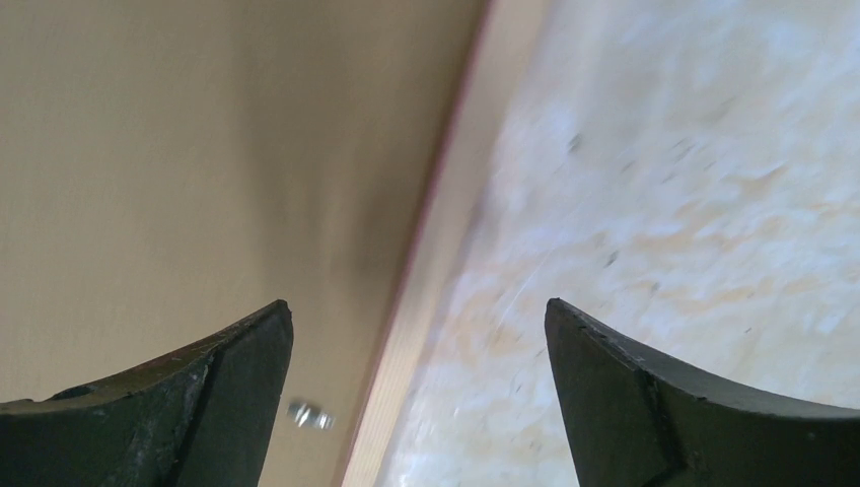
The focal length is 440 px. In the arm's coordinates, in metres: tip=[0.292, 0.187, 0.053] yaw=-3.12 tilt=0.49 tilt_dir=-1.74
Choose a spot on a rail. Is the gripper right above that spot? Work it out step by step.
Rail: at (447, 233)
Where the gripper would land: (410, 260)
Gap right in the picture ~ 0.015 m
Gap up in the picture ~ 0.012 m
Picture right, in the arm's axes = (cos(yaw), sin(yaw)) = (cos(-3.12), sin(-3.12)) = (-1.000, -0.022)
Picture up, in the arm's axes = (-sin(yaw), cos(yaw)) = (0.022, -1.000)
Move = gap right * picture right + gap up * picture up = 0.015 * (-1.000, -0.022) + 0.012 * (0.022, -1.000) = (-0.015, -0.012) m
New position = tip + move = (0.292, 0.187) + (-0.015, -0.012) = (0.277, 0.175) m
Distance to move = sqrt((-0.015)**2 + (-0.012)**2) = 0.019 m
Lined up (within 0.02 m)? 0.019 < 0.02, so yes
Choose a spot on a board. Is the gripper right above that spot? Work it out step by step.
Board: at (203, 152)
Where the gripper would land: (410, 260)
Gap right in the picture ~ -0.075 m
Gap up in the picture ~ 0.046 m
Picture right, in the arm's axes = (cos(yaw), sin(yaw)) = (cos(-3.12), sin(-3.12)) = (-1.000, -0.022)
Picture up, in the arm's axes = (-sin(yaw), cos(yaw)) = (0.022, -1.000)
Move = gap right * picture right + gap up * picture up = -0.075 * (-1.000, -0.022) + 0.046 * (0.022, -1.000) = (0.076, -0.044) m
New position = tip + move = (0.292, 0.187) + (0.076, -0.044) = (0.368, 0.143) m
Distance to move = sqrt(0.076**2 + (-0.044)**2) = 0.088 m
Lined up (within 0.02 m)? 0.088 >= 0.02, so no
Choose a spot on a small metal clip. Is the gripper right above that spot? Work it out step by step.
Small metal clip: at (310, 414)
Where the gripper would land: (410, 260)
Gap right in the picture ~ -0.049 m
Gap up in the picture ~ -0.083 m
Picture right, in the arm's axes = (cos(yaw), sin(yaw)) = (cos(-3.12), sin(-3.12)) = (-1.000, -0.022)
Picture up, in the arm's axes = (-sin(yaw), cos(yaw)) = (0.022, -1.000)
Move = gap right * picture right + gap up * picture up = -0.049 * (-1.000, -0.022) + (-0.083) * (0.022, -1.000) = (0.047, 0.084) m
New position = tip + move = (0.292, 0.187) + (0.047, 0.084) = (0.339, 0.271) m
Distance to move = sqrt(0.047**2 + 0.084**2) = 0.096 m
Lined up (within 0.02 m)? 0.096 >= 0.02, so no
